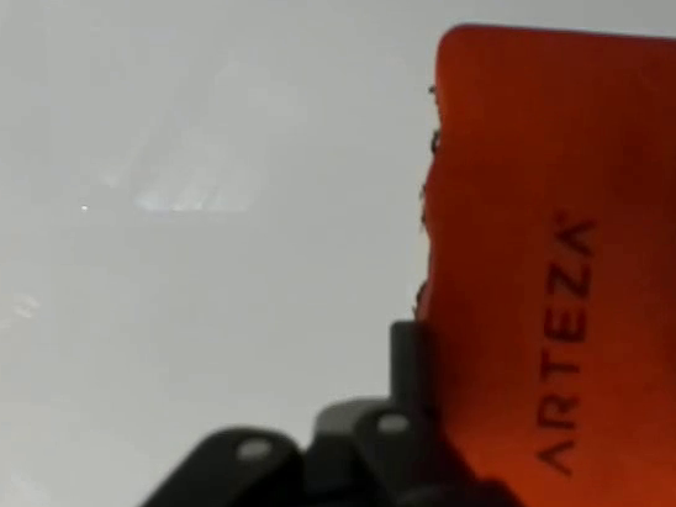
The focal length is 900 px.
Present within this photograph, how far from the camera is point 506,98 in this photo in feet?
0.509

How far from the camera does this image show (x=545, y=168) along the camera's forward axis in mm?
155

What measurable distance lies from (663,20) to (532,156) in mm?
203

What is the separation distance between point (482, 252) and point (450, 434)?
0.108 ft

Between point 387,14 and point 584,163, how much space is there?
7.49 inches

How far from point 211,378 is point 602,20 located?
0.715 ft

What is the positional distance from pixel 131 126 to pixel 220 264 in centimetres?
6.6

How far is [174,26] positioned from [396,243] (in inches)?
4.68

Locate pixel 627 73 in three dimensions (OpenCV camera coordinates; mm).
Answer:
(50, -31, 153)

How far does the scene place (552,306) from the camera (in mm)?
156

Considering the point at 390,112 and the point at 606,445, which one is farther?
the point at 390,112

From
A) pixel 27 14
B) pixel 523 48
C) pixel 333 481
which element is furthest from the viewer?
pixel 27 14

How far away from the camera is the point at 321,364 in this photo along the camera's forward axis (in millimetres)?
392

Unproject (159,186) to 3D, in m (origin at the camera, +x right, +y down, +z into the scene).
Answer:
(-0.070, -0.026, 0.365)

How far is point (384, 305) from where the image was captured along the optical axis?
378mm

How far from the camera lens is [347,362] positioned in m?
0.390

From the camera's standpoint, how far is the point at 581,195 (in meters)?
0.155

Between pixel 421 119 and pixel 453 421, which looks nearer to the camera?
pixel 453 421

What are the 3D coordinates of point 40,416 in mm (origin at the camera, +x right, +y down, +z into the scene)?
(-132, 72, 409)

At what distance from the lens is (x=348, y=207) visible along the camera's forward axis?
0.365 m

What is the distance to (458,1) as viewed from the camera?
32.4 cm

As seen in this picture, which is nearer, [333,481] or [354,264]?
[333,481]

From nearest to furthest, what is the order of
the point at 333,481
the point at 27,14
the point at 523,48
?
the point at 333,481
the point at 523,48
the point at 27,14
